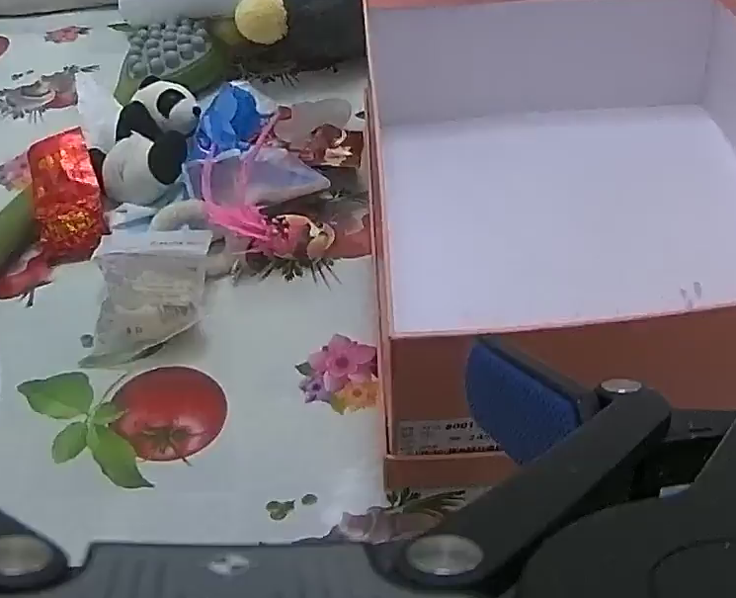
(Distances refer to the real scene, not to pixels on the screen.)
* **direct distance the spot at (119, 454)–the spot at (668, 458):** 36.3 cm.
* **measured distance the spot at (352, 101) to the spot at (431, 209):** 16.3 cm.
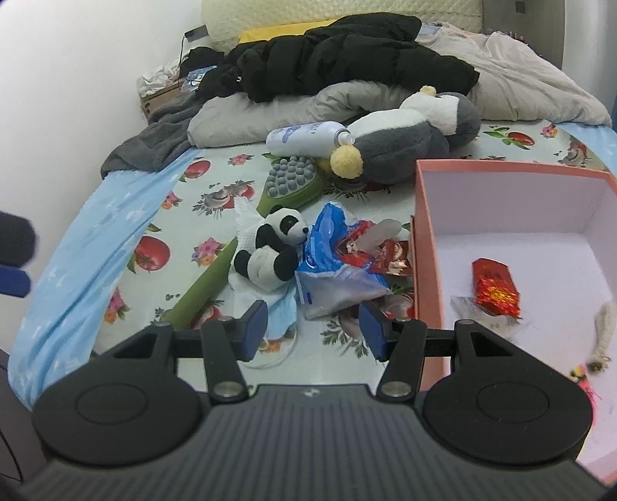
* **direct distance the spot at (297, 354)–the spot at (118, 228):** 49.4 cm.
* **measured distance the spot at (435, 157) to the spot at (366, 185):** 12.8 cm.
